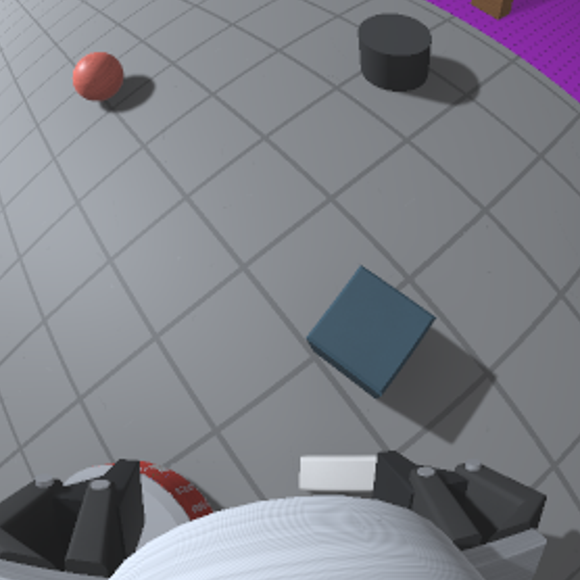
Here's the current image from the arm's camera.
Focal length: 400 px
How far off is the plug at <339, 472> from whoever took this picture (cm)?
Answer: Its depth is about 15.8 centimeters.
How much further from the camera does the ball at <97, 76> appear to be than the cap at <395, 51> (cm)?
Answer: Around 3.8 centimeters deeper.
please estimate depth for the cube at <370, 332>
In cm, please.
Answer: Roughly 14.8 centimeters.
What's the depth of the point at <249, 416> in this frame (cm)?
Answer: Maybe 18.1 centimeters.
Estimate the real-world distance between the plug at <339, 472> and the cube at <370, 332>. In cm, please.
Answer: Around 6.2 centimeters, point to point.
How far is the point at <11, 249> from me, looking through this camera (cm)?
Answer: 23.9 centimeters or so.
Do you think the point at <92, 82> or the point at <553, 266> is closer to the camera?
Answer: It looks like the point at <553, 266> is nearer.
